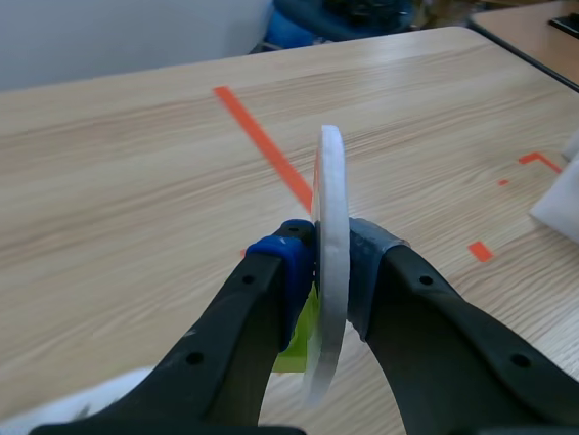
Query: What distance is the disc at (329, 193) from the camera at? Reply in plain English.
Result: Close to 12.6 cm.
Query: Checking: how far is the spot at (400, 133) from my camera right now? Reply in plain English.
Result: 48.8 cm from the camera.
Query: From the camera, how far is the spot at (498, 280)? Reply in plain English.
Result: Its depth is about 35.9 cm.
